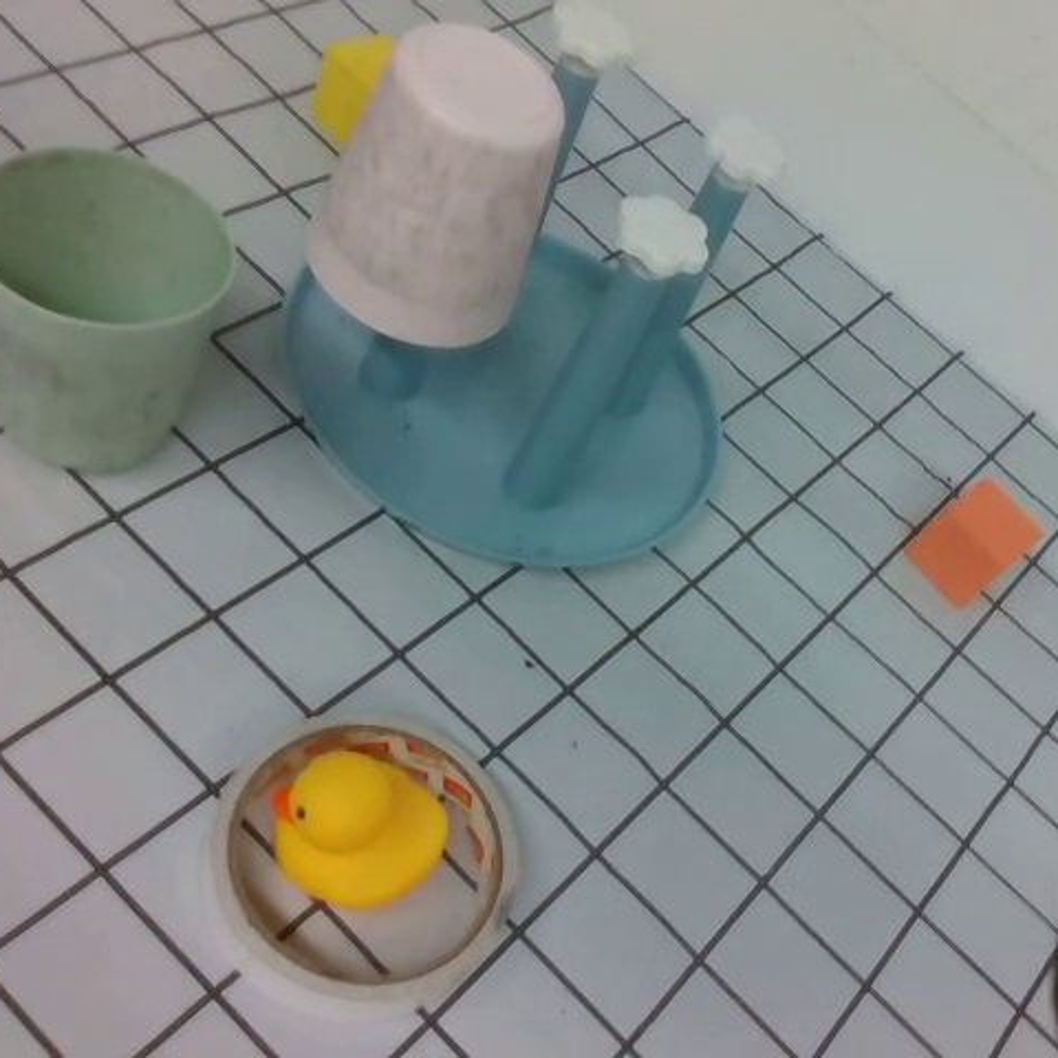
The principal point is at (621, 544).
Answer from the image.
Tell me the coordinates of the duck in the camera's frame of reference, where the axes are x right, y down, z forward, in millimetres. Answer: (-74, 79, 375)
